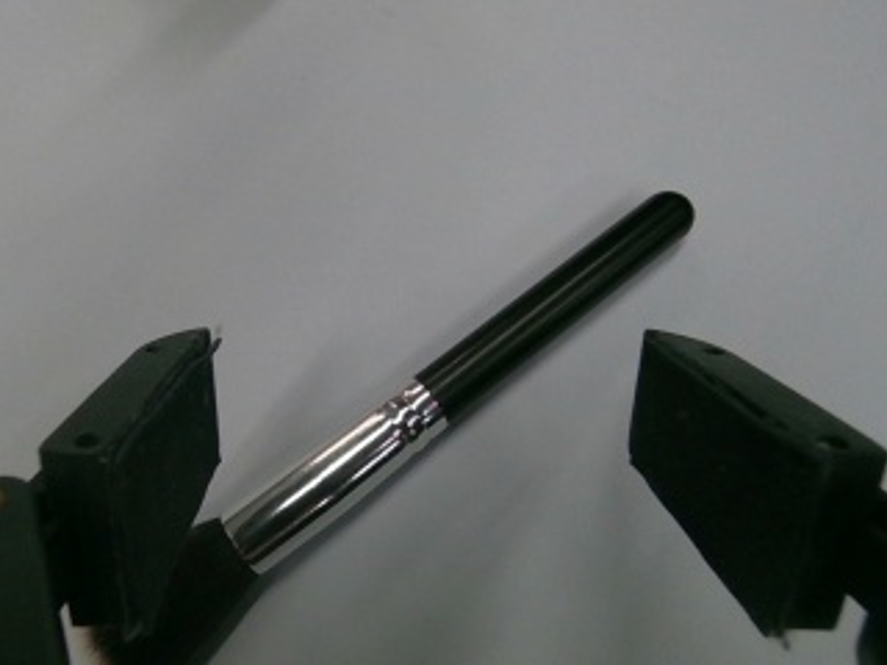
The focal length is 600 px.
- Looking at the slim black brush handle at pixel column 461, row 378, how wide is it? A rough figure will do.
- 1 cm
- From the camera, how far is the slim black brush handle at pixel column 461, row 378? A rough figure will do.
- 12 cm
